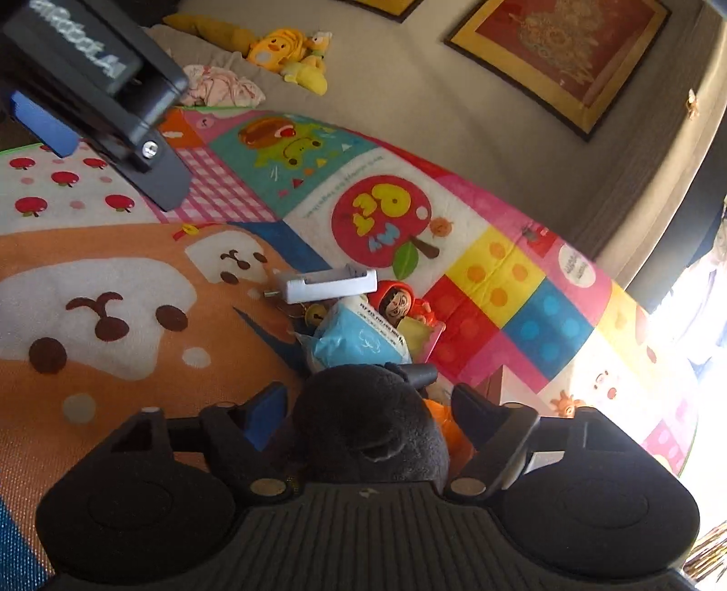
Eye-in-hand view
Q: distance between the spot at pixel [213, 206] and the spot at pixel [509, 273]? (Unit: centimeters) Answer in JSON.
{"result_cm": 36.2}
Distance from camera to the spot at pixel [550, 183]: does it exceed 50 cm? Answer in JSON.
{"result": true}
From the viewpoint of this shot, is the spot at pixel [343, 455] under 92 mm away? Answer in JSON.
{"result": false}
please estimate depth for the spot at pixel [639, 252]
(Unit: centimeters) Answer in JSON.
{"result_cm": 53.5}
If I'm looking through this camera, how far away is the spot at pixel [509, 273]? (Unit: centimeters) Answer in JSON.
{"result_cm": 39.9}
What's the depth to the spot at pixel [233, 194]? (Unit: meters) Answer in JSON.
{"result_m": 0.399}
